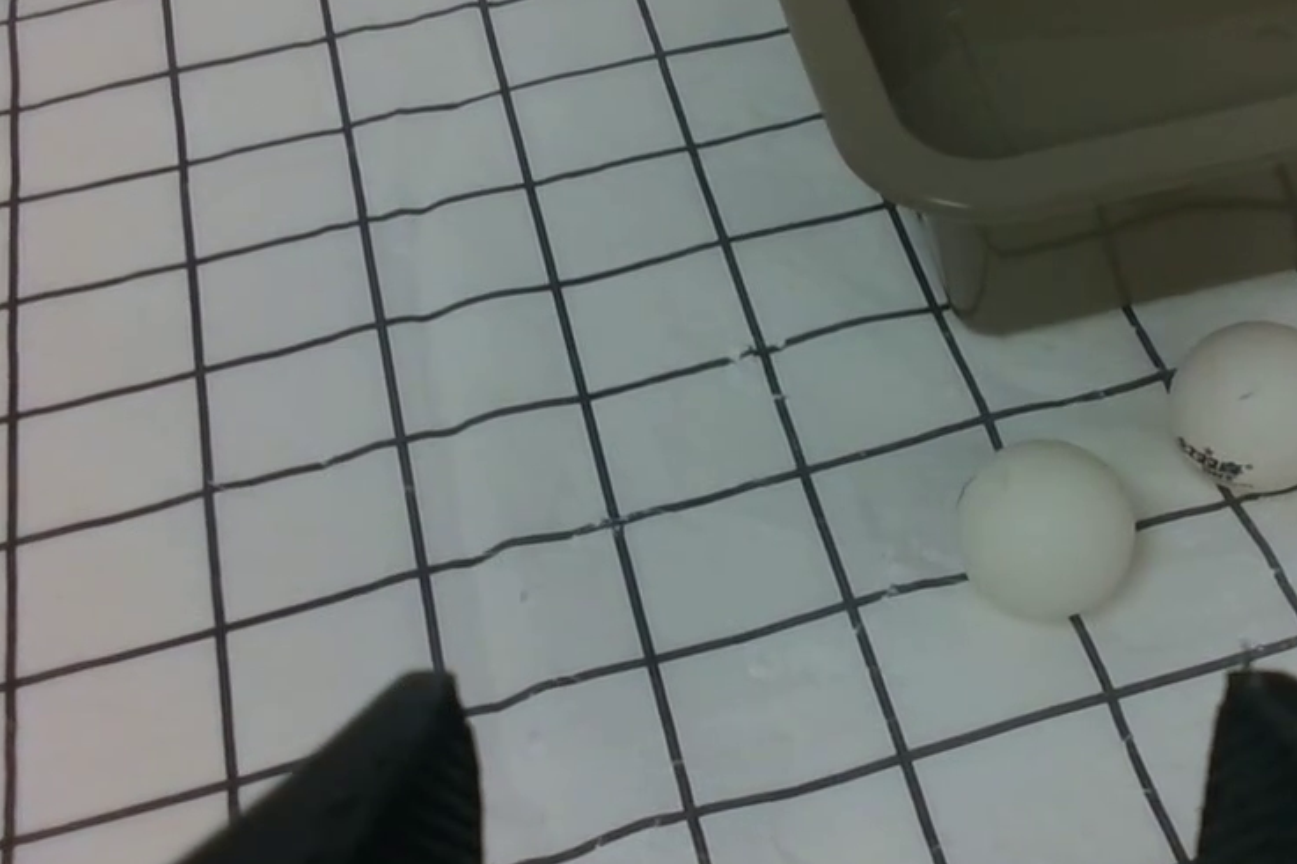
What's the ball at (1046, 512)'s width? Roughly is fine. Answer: Approximately 4 centimeters
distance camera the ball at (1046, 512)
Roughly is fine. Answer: Approximately 35 centimeters
